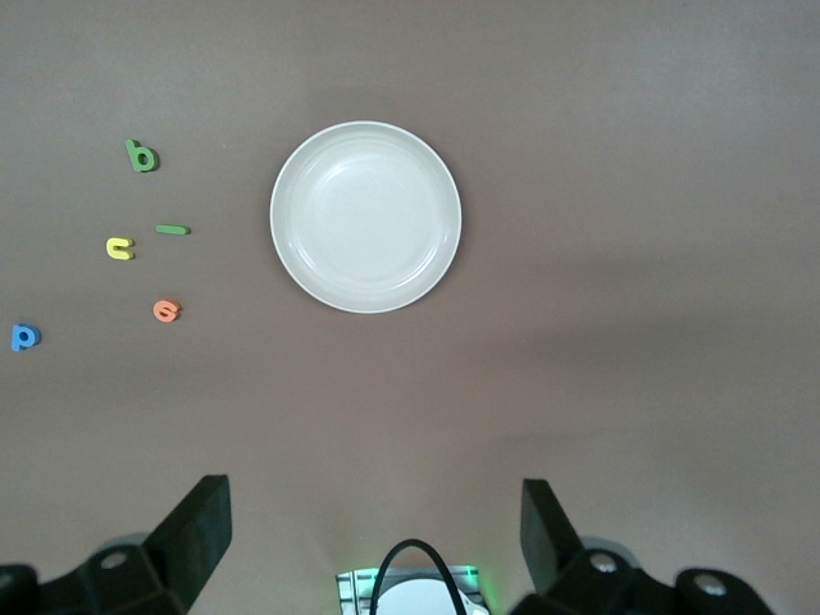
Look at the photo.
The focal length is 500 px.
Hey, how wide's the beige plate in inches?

7.8 inches

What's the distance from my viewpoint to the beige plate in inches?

21.1 inches

